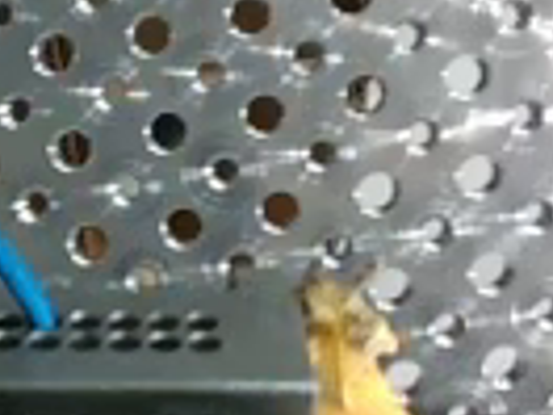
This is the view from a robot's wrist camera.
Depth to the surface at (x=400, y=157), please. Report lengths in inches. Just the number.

10.3

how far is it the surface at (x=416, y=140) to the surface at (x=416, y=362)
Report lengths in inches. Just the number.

1.8

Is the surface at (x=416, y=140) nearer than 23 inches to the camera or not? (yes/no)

Yes

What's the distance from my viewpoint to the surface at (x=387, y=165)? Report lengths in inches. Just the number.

10.3

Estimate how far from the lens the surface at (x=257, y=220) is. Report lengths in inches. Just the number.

10.3

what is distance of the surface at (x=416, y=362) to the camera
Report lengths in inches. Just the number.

10.5

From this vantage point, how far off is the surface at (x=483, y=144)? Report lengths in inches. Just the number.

10.3

